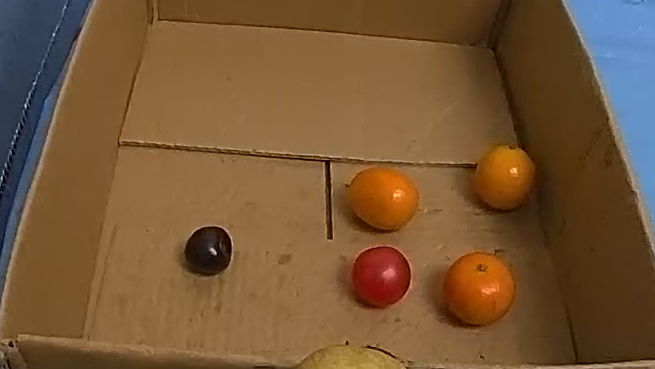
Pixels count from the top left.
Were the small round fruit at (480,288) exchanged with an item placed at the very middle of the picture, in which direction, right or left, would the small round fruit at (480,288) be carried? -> left
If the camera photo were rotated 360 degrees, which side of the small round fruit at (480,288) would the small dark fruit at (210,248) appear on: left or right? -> left
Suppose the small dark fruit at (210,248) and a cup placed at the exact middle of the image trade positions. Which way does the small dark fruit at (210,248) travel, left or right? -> right
